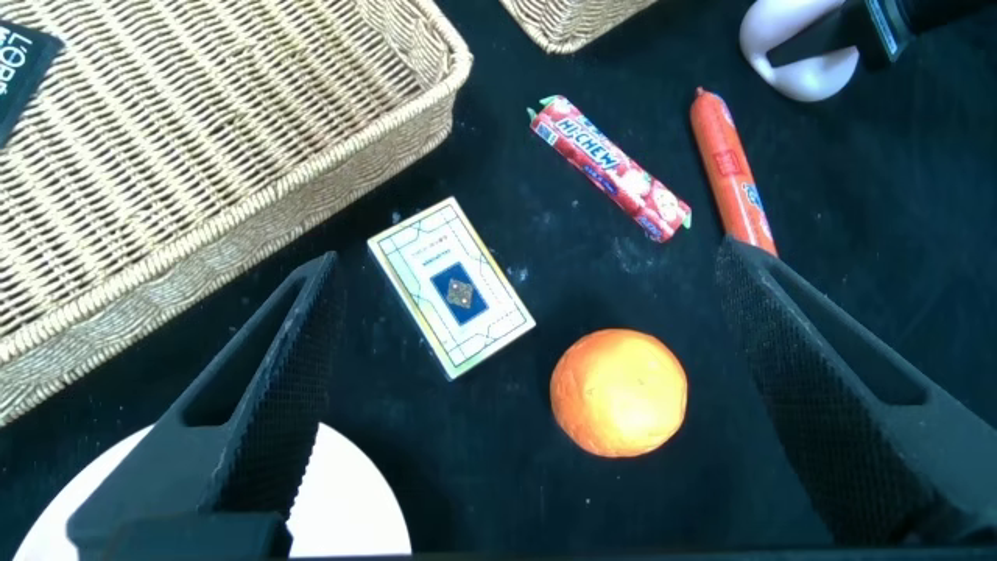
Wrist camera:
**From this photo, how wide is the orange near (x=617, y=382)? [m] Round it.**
0.07

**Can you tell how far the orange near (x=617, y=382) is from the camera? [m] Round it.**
0.25

